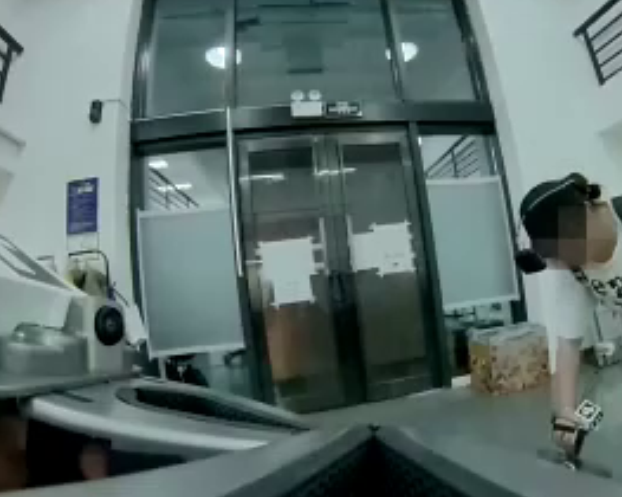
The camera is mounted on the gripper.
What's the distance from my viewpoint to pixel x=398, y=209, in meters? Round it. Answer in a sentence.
The range from the camera to pixel x=398, y=209 is 3.27 m.
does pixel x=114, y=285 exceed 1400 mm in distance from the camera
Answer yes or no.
yes
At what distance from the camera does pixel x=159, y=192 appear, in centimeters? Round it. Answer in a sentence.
Pixel x=159, y=192 is at a depth of 331 cm.
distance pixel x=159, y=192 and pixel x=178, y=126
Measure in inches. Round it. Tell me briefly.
Straight-line distance, pixel x=159, y=192 to pixel x=178, y=126: 25 in.
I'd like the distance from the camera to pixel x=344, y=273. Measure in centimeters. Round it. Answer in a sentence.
The z-distance from the camera to pixel x=344, y=273 is 319 cm.
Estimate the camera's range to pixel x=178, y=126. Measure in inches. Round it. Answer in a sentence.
Relative to the camera, pixel x=178, y=126 sits at a depth of 129 in.
